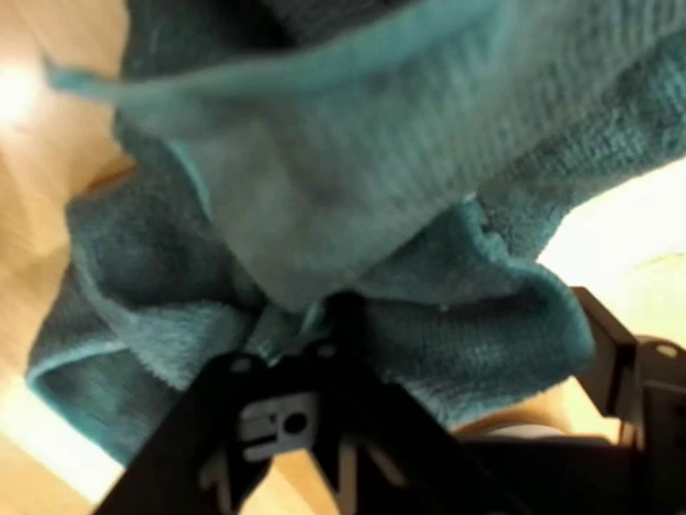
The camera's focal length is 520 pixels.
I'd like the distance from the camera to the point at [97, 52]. 13.4 centimeters.
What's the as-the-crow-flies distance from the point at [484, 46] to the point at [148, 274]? 10.7 centimeters.
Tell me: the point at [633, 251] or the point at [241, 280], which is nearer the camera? The point at [241, 280].
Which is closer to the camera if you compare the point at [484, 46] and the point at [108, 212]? The point at [484, 46].
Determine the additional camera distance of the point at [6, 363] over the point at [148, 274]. 4.1 centimeters.
